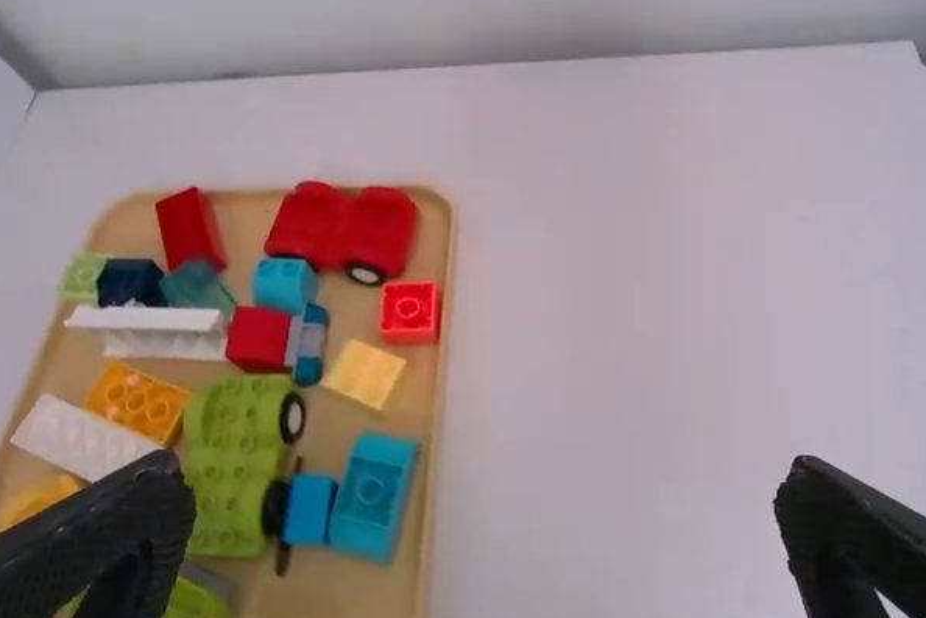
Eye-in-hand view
Q: Seen from the camera, does reaching the yellow-orange brick at (136, 400) from its left put the hand between the pale yellow brick at (365, 376) and the yellow-orange brick at (136, 400)? Return JSON.
A: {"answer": "no"}
Q: If the camera were centred on the yellow-orange brick at (136, 400) and should pan to centre the red brick at (412, 311), which pan direction would be an error, right or left? Return JSON.
A: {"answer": "left"}
Q: Suppose the gripper grabbed at its current spot and missed the pale yellow brick at (365, 376); from the camera's view, was the pale yellow brick at (365, 376) to the right or left of the miss? Return JSON.
A: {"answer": "left"}
